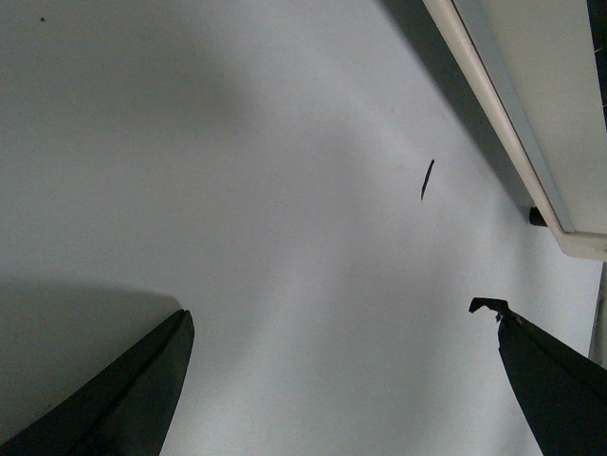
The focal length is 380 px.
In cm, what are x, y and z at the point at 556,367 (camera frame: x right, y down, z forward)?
(5.3, 2.8, 7.8)

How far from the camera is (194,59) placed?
0.098 metres

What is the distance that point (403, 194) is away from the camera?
0.174 meters

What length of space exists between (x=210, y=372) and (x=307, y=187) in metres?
0.066

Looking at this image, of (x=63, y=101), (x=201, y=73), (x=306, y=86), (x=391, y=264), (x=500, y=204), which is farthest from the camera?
(x=500, y=204)

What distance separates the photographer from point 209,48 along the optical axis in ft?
0.328

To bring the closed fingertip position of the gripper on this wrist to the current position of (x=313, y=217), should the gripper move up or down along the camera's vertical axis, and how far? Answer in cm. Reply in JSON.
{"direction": "up", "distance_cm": 2.7}

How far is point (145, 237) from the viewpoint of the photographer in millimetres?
93

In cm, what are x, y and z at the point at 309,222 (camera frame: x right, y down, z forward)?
(0.2, -0.4, 13.1)

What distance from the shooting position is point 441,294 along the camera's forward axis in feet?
0.702

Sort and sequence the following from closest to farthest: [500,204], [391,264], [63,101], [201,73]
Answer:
1. [63,101]
2. [201,73]
3. [391,264]
4. [500,204]

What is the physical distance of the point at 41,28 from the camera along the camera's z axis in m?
0.075

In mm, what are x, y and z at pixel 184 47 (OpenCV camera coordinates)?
(-30, -47, 95)

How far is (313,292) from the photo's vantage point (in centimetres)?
13.6

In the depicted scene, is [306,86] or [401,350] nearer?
[306,86]

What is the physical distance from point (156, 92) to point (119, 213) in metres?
0.031

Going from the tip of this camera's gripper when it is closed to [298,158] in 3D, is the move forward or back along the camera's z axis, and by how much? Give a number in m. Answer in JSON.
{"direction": "forward", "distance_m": 0.024}

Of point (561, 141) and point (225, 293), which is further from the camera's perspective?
point (561, 141)

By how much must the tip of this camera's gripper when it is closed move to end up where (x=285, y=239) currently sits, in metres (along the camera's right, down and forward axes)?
(-0.015, -0.019, 0.022)

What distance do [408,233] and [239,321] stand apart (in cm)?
10.1

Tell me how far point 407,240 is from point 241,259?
9.7cm

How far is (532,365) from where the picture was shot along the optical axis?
0.085m

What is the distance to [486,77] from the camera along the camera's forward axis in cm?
14.6

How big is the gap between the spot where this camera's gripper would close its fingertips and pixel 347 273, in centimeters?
4.9

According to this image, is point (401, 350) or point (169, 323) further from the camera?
point (401, 350)

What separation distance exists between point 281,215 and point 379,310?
7.4 cm

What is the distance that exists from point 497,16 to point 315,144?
72 millimetres
